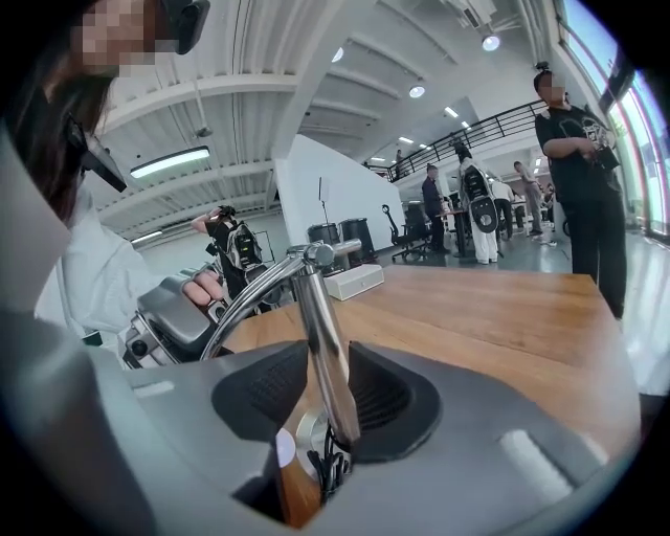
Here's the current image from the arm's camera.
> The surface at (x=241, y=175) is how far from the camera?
About 2.768 m.
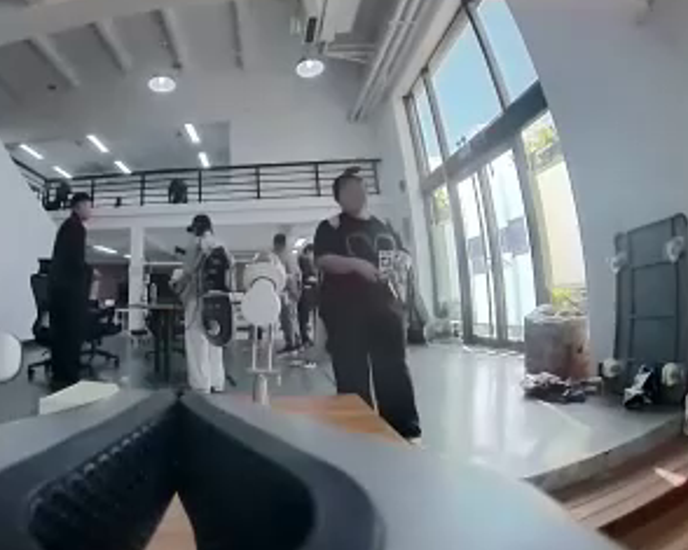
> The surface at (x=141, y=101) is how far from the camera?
About 6.231 m.
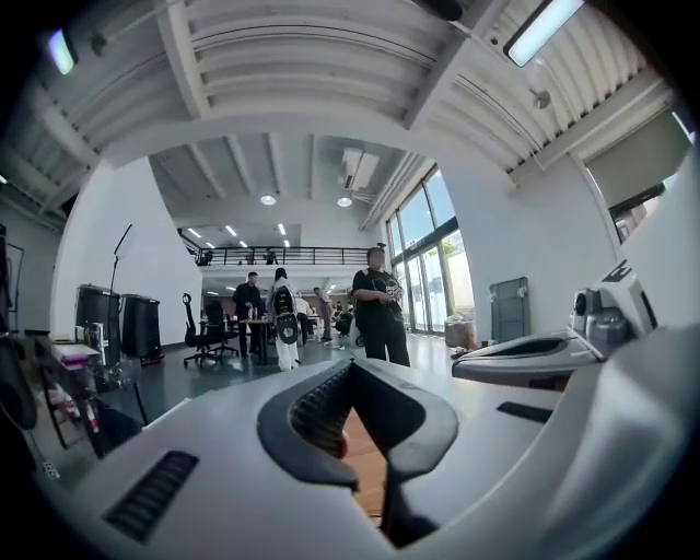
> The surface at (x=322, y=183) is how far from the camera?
About 5.987 m.
